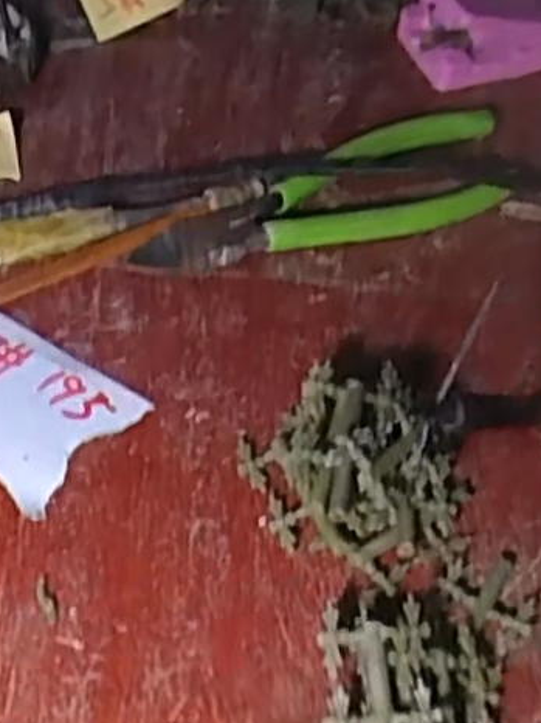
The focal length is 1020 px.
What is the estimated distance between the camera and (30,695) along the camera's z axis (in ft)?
0.873

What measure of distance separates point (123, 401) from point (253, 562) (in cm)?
7.1

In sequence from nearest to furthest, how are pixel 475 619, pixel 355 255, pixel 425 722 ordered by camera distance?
pixel 425 722, pixel 475 619, pixel 355 255

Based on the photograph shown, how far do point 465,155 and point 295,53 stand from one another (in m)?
0.096

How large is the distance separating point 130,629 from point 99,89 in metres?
0.251

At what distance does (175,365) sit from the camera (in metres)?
0.346

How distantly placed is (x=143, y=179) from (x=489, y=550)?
188 mm

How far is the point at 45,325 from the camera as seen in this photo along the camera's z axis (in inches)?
13.91

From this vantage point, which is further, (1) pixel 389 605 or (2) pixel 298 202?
(2) pixel 298 202

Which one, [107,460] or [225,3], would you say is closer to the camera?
[107,460]

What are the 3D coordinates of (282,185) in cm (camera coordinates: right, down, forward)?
(0.4, -6.6, 39.5)

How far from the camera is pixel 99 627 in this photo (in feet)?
0.920

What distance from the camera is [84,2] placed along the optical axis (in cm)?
45.6

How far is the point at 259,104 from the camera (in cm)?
44.2

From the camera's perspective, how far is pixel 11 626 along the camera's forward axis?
278mm

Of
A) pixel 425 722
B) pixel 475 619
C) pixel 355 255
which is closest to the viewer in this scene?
pixel 425 722

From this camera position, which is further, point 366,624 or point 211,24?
point 211,24

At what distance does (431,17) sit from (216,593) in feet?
0.956

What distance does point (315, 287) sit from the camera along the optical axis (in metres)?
0.376

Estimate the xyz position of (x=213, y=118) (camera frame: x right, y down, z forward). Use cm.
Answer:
(-2.4, -9.9, 43.5)

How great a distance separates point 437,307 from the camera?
37.2 cm

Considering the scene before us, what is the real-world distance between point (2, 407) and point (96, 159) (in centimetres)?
12.7

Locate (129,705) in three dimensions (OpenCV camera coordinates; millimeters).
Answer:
(-38, 93, 267)
